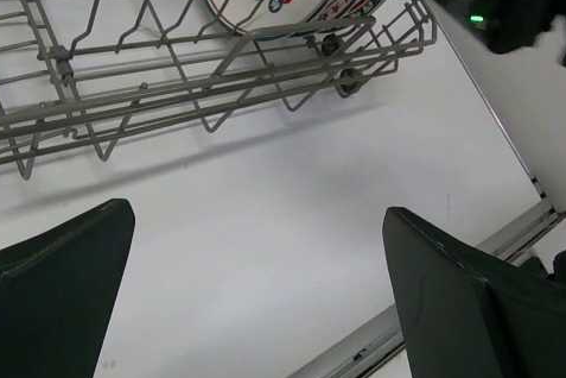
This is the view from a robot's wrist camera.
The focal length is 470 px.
(1) Checking alignment with the dish rack seen at (56, 27): does the arm go left or right?
A) left
B) right
Solution: A
(2) Teleop check — nudging the hand 0.19 m forward, would it still be short of the dish rack seen at (56, 27)?
A) Yes
B) No
Solution: A
